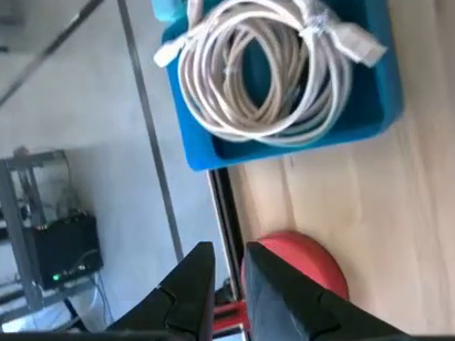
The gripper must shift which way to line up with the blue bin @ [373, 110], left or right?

Right, as far as I can tell.

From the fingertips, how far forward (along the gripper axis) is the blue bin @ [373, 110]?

27 cm along the approach axis.

